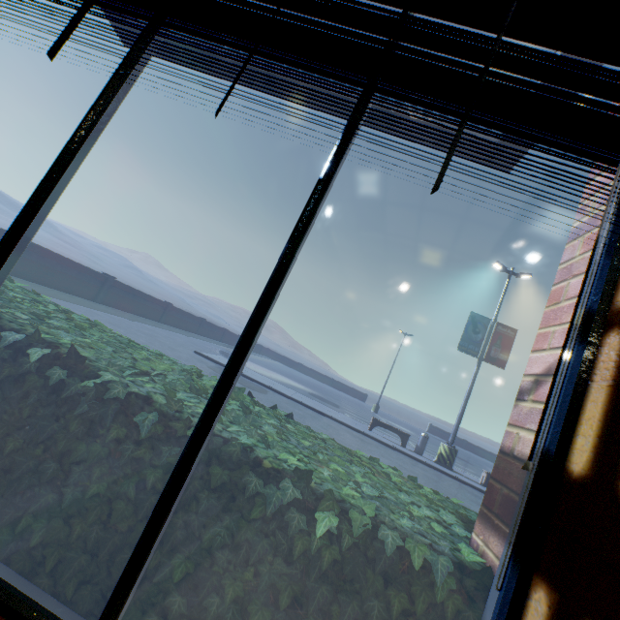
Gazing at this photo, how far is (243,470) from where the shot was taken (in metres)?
1.12

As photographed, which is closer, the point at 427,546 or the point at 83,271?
the point at 427,546

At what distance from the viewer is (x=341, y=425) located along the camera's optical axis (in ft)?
40.7

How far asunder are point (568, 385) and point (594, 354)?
135mm

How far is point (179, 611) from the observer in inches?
41.4

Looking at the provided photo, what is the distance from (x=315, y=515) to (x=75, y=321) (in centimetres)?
192

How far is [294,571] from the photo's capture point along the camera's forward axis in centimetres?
106

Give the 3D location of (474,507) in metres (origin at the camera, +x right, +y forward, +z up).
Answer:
(4.54, 8.57, -5.45)

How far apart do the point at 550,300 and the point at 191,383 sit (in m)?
1.76

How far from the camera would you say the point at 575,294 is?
1250mm

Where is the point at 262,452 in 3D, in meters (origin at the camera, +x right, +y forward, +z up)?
(-0.18, 1.17, -0.54)

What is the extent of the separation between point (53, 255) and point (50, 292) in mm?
1747

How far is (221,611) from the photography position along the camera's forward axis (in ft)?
3.42

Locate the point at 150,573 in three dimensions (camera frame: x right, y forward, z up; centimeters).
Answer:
(-57, 110, -93)

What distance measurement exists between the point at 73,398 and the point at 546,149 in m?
1.90

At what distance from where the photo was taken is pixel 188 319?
82.5ft

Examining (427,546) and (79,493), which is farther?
(79,493)

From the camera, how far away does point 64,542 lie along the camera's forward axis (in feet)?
3.75

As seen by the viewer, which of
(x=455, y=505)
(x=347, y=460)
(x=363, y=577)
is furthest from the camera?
(x=455, y=505)

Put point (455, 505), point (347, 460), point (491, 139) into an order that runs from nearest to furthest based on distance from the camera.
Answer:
point (347, 460)
point (455, 505)
point (491, 139)

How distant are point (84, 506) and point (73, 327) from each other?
104 centimetres

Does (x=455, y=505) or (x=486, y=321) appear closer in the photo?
(x=455, y=505)

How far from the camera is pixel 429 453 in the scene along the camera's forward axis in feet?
57.5
